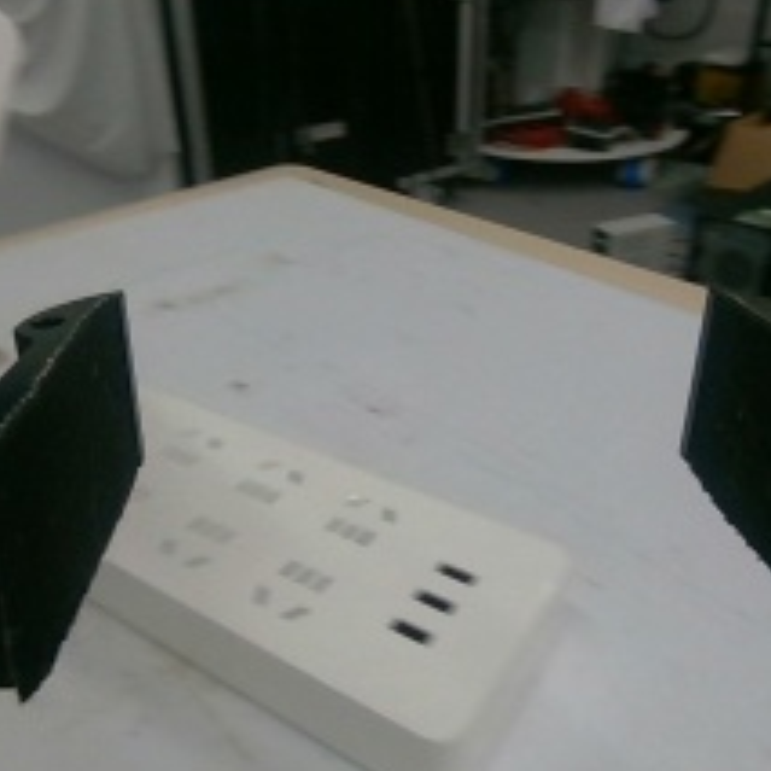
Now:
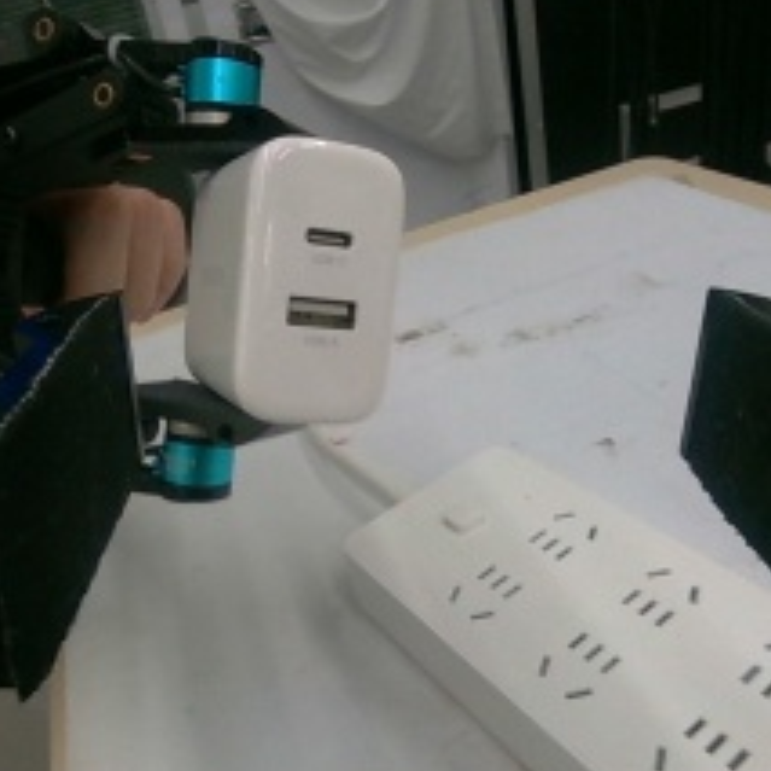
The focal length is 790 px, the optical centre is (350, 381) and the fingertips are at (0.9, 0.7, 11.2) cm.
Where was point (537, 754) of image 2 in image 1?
[162, 621]
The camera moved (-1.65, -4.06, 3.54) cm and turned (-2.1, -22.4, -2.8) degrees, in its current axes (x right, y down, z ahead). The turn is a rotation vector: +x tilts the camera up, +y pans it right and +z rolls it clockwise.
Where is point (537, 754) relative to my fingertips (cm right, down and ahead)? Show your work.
Match in image 1: (162, 621)
Lens distortion: small
Corrected for the turn = (162, 621) rotated by (2.1, 22.4, 2.8) degrees = (465, 584)
Shift in y = 584 - 754 = -170 px
Pixels from centre = 584 - 381 = 203 px
Depth = (focal length * move down - pixels from centre * move ahead) / shift = (790 * (-4.06) - 203 * 3.54) / (-170) = (-3207.4 - 718.62) / (-170) = -3926.02 / (-170) = 23.1 cm
Right of the camera = (x - centre x) * depth / focal length = (537 - 350) * 23.1 / 790 = 5.5 cm
Down from the camera = (y - centre y) * depth / focal length = (754 - 381) * 23.1 / 790 = 10.9 cm
Offset = (right, down, depth) - fingertips = (5.5, 10.9, 23.1) - (0.9, 0.7, 11.2) = (4.6, 10.2, 11.9) cm
Is that point where the fingertips would close? no
